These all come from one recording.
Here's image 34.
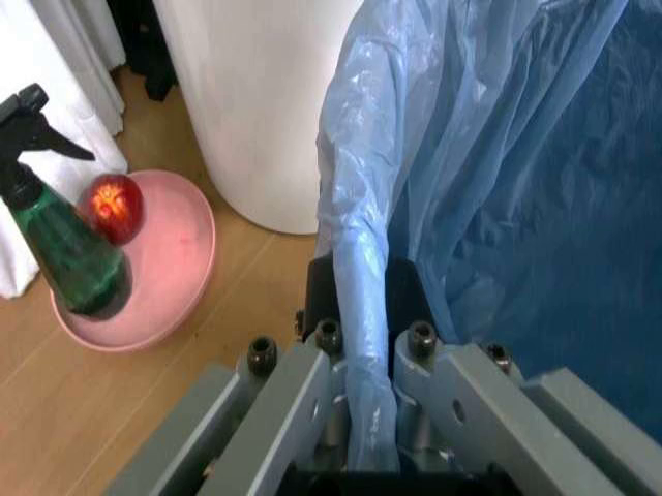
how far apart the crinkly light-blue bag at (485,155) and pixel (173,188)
Around 45.1cm, point to point.
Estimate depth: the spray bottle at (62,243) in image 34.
Close to 35.6cm.
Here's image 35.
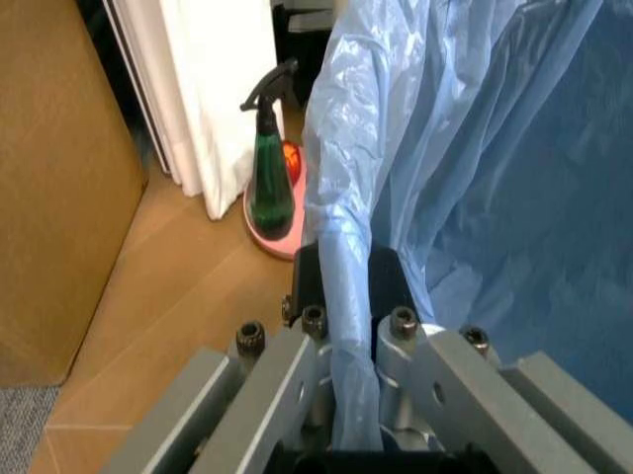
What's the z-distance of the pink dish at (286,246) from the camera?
I'd say 57.4cm.
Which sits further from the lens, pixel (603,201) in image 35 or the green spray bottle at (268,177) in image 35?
The green spray bottle at (268,177) in image 35 is the more distant one.
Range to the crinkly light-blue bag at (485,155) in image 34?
About 19.6cm from the camera.
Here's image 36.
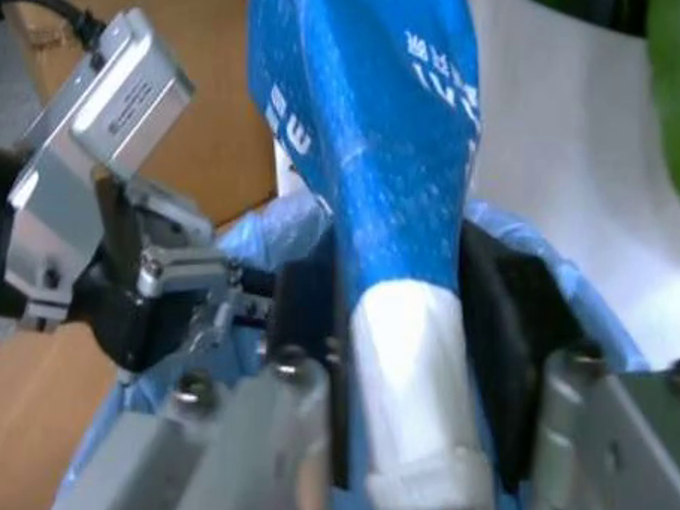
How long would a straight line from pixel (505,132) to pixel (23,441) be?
Best guess: 66.9cm.
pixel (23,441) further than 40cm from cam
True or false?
True.
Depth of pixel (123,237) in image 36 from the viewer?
It's roughly 25.6cm from the lens.
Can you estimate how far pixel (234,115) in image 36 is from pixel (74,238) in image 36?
About 63.0cm apart.
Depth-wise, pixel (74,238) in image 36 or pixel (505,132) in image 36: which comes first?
Going with pixel (74,238) in image 36.
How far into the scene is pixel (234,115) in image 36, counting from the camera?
About 84.2cm from the camera.
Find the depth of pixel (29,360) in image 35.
It's about 41.8cm away.
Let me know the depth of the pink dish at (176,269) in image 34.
The camera is 47.4cm from the pink dish at (176,269) in image 34.
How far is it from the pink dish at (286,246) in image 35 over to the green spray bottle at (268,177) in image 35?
Straight line: 10.5cm.
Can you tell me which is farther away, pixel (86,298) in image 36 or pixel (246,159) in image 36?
The farther one is pixel (246,159) in image 36.
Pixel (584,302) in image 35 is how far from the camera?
Close to 20.5cm.
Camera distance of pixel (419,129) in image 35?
The depth is 17.0cm.
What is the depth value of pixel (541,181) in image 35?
That's 20.2cm.
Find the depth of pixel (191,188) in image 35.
Depth: 61.5cm.
